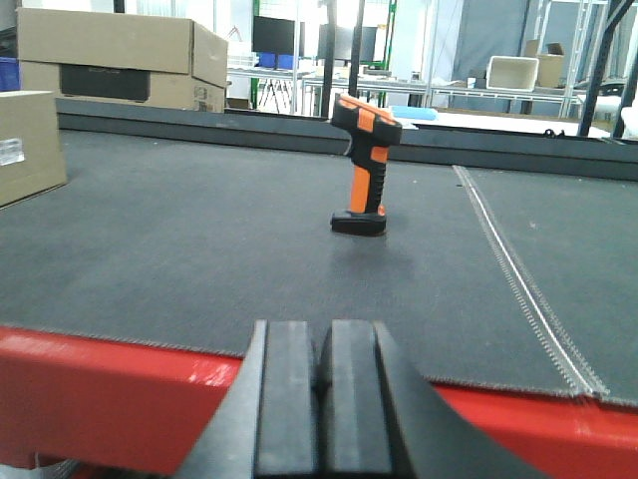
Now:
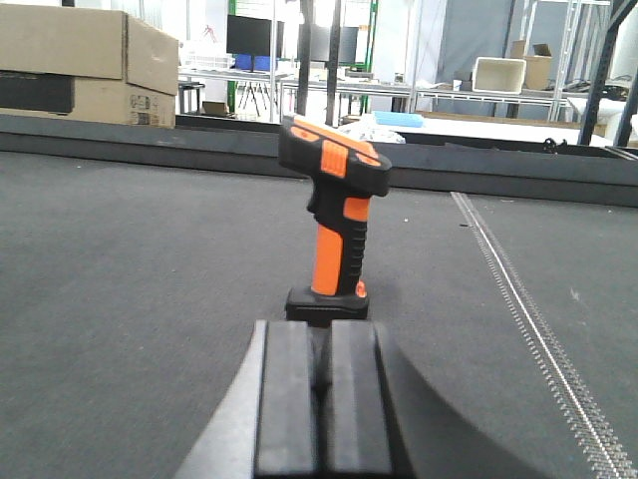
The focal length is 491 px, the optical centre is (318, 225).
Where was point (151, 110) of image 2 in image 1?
[207, 99]
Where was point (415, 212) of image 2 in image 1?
[422, 177]
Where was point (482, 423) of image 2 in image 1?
[454, 275]
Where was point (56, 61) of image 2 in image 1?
[136, 59]
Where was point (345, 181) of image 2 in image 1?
[372, 134]
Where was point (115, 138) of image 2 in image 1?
[182, 121]
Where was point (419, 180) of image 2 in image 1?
[427, 155]
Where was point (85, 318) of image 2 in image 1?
[201, 226]
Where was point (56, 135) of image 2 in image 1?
[135, 118]
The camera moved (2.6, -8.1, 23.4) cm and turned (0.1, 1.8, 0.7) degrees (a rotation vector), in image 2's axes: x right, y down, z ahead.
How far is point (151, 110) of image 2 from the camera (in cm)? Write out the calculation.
Match in image 1: (207, 99)
Lens distortion: small
Without the rotation = (207, 99) rotated by (-0.1, -1.8, -0.7) degrees = (189, 100)
Shift in x = 189 - 151 = 38 px
Pixels from centre = 189 - 318 = -129 px
Depth = (focal length * move right - pixels from centre * move ahead) / shift = (491 * 2.6 - (-129) * 23.4) / 38 = (1276.6 - (-3018.6)) / 38 = 4295.2 / 38 = 113.0 cm
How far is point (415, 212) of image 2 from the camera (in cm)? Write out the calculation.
Match in image 1: (422, 177)
Lens distortion: small
Without the rotation = (422, 177) rotated by (-0.1, -1.8, -0.7) degrees = (405, 177)
Shift in y = 177 - 212 = -35 px
Pixels from centre = 177 - 225 = -48 px
Depth = (focal length * move down - pixels from centre * move ahead) / shift = (491 * (-8.1) - (-48) * 23.4) / (-35) = (-3977.1 - (-1123.2)) / (-35) = -2853.9 / (-35) = 81.5 cm
